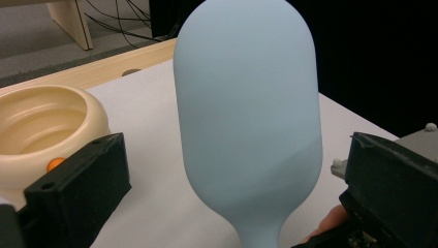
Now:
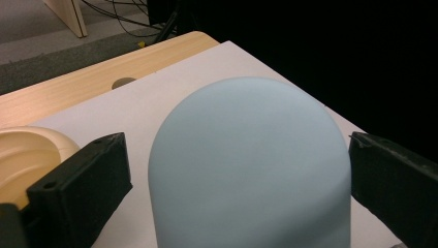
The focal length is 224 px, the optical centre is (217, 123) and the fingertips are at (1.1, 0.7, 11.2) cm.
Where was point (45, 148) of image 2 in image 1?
[72, 107]
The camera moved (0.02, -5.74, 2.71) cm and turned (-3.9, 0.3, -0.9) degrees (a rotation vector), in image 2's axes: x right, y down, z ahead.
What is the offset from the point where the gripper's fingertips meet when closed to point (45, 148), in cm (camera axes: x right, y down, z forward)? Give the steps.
In image 1: (72, 107)
Lens distortion: small
Without the rotation = (72, 107) rotated by (3.9, -0.3, 0.9) degrees = (70, 89)
Disparity in y = 89 - 148 = -59 px
Pixels from centre = 89 - 123 = -34 px
Depth = (focal length * move down - pixels from centre * move ahead) / disparity = (224 * (-5.74) - (-34) * 2.71) / (-59) = (-1285.76 - (-92.14)) / (-59) = -1193.62 / (-59) = 20.2 cm
Right of the camera ~ -15.7 cm
Down from the camera ~ 2.3 cm
Offset = (right, down, depth) - fingertips = (-15.7, 2.3, 20.2) - (1.1, 0.7, 11.2) = (-16.8, 1.6, 9.0) cm
If I closed now, would that point be between the fingertips? no
